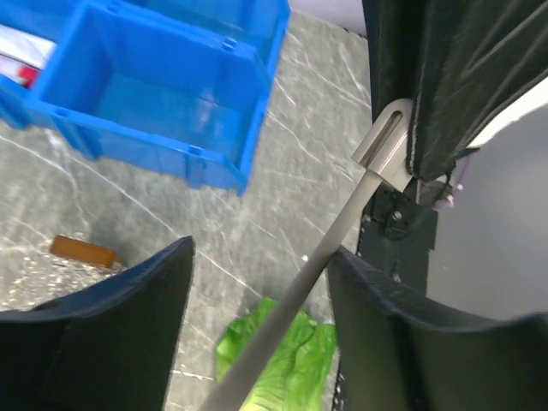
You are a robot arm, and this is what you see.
larger camera distance the slim handle near (325, 257) or the small orange toothpaste tube near (81, 251)	The small orange toothpaste tube.
measured depth of the spot at pixel (368, 339)	8.5cm.
estimated depth of the spot at pixel (47, 178)	41.6cm.
sensor-to-spot at pixel (87, 382) distance	6.9cm.
the spot at pixel (181, 224) vs the spot at pixel (118, 140) farther	The spot at pixel (181, 224).
viewer distance to the spot at pixel (206, 321)	41.4cm.
direct distance the small orange toothpaste tube near (81, 251)–the slim handle near (325, 257)	29.1cm.
